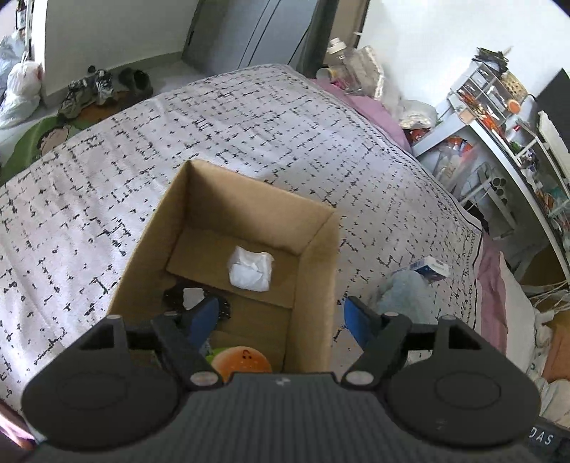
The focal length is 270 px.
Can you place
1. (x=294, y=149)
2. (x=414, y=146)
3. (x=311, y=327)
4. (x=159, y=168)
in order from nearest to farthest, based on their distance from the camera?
(x=311, y=327), (x=159, y=168), (x=294, y=149), (x=414, y=146)

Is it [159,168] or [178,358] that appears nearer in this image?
[178,358]

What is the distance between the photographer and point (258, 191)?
24.4cm

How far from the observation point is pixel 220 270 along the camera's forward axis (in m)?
0.275

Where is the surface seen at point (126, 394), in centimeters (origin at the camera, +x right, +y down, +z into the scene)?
(-3.8, 3.8, 4.7)

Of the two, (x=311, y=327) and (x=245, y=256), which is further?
(x=245, y=256)

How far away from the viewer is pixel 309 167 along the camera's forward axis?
1.444 ft

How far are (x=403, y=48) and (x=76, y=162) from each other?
1.182 metres

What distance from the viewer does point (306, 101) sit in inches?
21.93

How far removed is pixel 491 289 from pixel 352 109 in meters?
0.590

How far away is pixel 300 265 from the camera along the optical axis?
0.306m

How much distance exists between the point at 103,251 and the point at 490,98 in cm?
118.0

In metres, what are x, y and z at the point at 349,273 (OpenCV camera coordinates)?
(0.088, 0.047, 0.342)

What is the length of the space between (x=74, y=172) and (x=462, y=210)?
2.843ft

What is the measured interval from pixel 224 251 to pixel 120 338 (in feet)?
0.714

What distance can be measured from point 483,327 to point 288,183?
50.7cm

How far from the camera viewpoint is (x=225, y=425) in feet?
0.144

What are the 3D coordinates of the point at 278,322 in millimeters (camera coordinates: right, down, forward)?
(-5, 90, 270)

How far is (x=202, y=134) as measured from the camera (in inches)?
14.99

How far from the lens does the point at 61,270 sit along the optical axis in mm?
204

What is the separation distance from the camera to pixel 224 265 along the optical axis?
279 mm

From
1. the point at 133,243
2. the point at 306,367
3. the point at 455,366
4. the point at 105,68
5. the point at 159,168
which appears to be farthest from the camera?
the point at 105,68

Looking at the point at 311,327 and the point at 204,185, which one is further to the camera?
the point at 204,185
